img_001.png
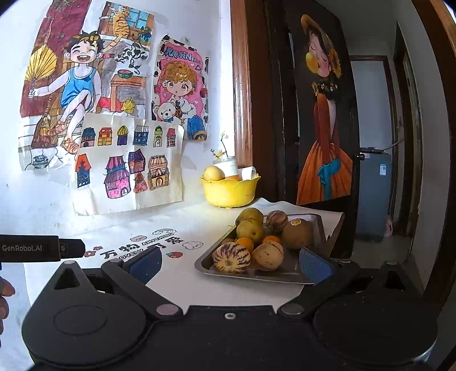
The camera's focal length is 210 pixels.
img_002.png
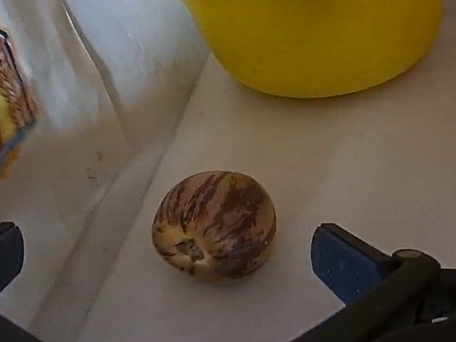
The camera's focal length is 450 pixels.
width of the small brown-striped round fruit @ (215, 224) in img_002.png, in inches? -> 2.0 in
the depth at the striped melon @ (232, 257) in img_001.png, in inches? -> Depth: 11.2 in.
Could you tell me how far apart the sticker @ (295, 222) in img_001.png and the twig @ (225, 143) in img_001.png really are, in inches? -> They're about 21.5 in apart.
